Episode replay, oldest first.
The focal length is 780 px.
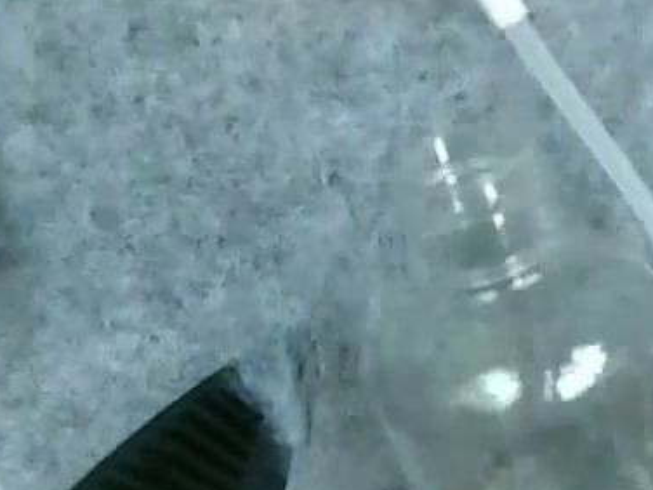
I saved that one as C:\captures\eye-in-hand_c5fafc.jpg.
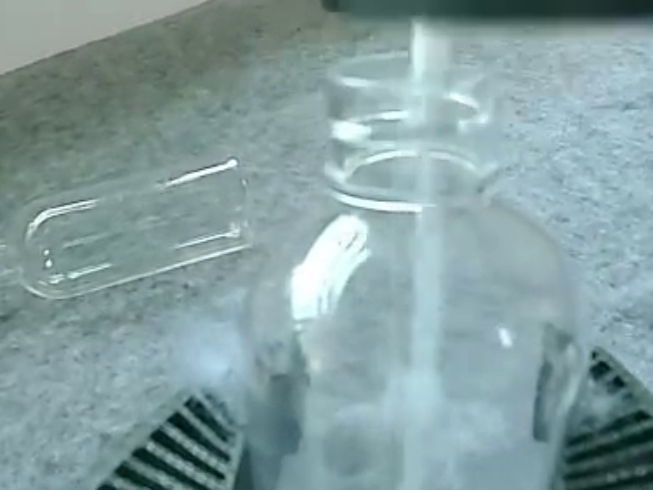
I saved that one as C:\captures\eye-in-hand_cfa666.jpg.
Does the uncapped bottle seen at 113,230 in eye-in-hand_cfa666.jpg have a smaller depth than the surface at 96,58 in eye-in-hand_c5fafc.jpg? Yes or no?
No
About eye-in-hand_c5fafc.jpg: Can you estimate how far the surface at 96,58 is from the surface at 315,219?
Approx. 3.9 centimetres
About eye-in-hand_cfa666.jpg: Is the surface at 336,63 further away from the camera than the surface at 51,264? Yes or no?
Yes
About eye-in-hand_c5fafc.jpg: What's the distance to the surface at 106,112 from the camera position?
Approx. 11.4 centimetres
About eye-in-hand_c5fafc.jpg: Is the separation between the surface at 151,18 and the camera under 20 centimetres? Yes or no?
Yes
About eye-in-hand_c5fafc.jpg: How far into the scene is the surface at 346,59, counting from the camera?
Approx. 10.8 centimetres
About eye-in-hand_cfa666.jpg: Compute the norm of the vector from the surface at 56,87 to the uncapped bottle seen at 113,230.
Approx. 15.7 centimetres
